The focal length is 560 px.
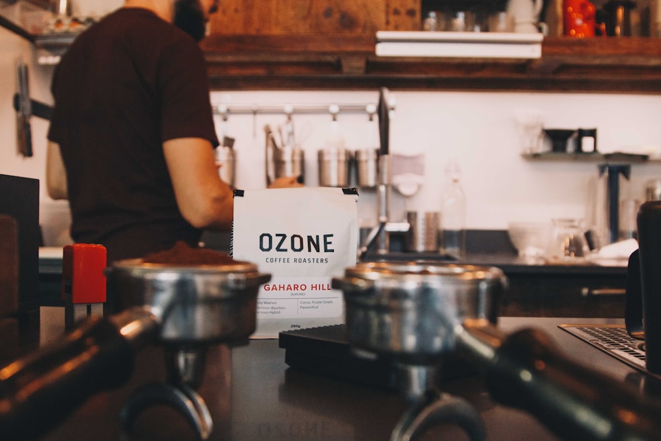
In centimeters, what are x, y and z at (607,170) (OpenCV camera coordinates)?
(125, -23, 254)

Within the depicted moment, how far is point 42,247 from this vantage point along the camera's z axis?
6.91 ft

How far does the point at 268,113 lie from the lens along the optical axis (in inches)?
104

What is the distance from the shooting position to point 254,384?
0.59 metres

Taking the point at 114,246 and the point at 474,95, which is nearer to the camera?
the point at 114,246

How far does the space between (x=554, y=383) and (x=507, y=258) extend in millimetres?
2084

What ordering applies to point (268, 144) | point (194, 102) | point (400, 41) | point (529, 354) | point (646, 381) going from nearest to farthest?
1. point (529, 354)
2. point (646, 381)
3. point (194, 102)
4. point (400, 41)
5. point (268, 144)

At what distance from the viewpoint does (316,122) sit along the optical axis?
2645 mm

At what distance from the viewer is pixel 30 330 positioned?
83 cm

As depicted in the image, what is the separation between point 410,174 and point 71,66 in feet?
5.26

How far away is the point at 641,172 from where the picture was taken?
263 centimetres

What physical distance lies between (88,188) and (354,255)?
2.60ft

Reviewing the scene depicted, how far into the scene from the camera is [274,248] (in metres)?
0.82

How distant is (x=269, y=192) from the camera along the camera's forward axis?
0.83 m

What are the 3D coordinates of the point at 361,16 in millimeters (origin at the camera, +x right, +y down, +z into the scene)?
(128, -853, 2342)

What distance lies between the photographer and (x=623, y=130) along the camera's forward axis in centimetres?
264

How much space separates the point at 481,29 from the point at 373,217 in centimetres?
99

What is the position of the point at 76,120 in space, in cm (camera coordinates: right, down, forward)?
(-62, -24, 136)

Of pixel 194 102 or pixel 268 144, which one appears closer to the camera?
pixel 194 102

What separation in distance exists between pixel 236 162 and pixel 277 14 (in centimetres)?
70

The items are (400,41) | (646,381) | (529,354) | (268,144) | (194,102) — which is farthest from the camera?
(268,144)

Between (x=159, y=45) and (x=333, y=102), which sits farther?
(x=333, y=102)

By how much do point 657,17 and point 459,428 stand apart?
255 cm
